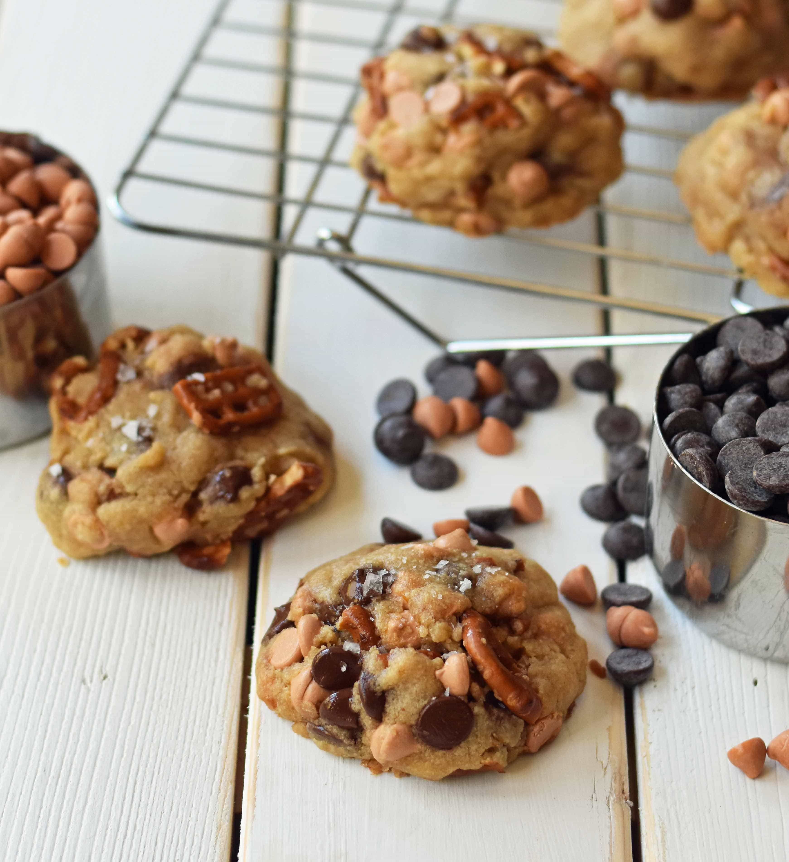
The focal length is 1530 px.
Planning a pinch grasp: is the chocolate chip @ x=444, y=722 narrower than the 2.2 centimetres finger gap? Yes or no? yes
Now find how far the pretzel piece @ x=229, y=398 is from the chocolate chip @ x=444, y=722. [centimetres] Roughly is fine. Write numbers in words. nine centimetres
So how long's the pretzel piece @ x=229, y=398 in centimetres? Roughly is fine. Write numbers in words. two centimetres
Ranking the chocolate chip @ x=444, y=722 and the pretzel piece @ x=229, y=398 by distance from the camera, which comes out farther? the pretzel piece
